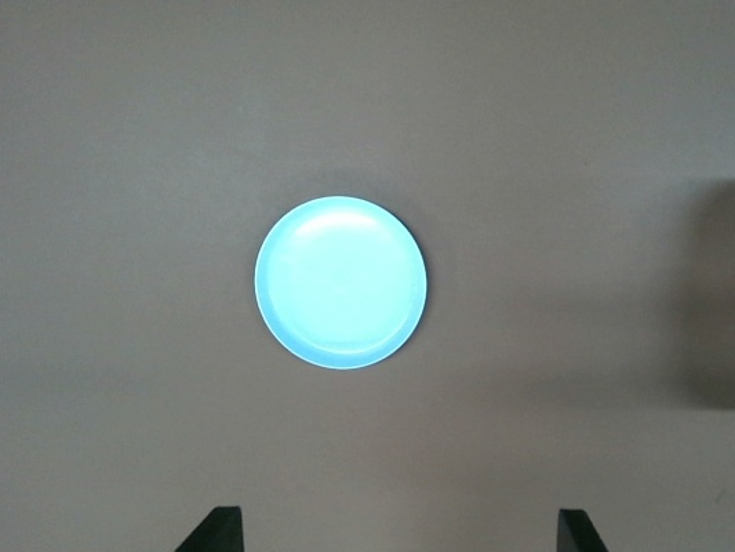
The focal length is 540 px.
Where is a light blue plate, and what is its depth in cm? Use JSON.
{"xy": [341, 268], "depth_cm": 58.6}
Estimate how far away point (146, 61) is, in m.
0.554
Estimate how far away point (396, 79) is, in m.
0.554
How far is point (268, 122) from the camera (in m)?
0.563
